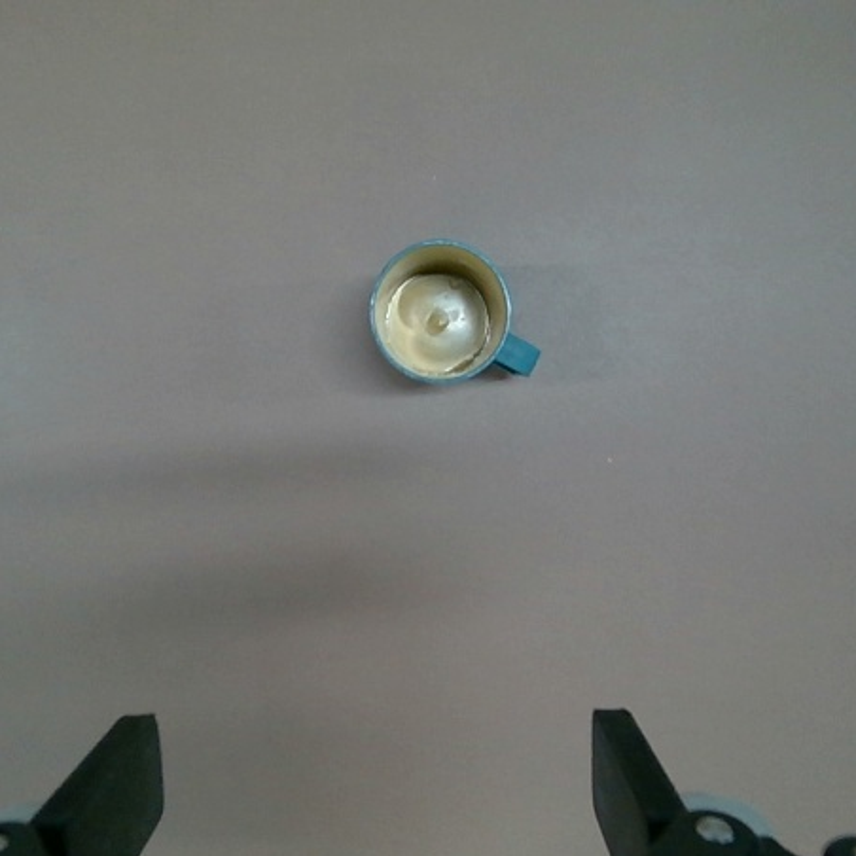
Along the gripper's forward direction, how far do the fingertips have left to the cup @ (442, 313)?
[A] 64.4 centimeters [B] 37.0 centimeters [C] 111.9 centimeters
B
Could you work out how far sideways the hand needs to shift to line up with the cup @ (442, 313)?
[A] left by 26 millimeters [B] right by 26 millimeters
B
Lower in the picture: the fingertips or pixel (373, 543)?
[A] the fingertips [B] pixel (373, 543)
A
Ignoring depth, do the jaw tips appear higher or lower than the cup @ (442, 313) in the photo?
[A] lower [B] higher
A
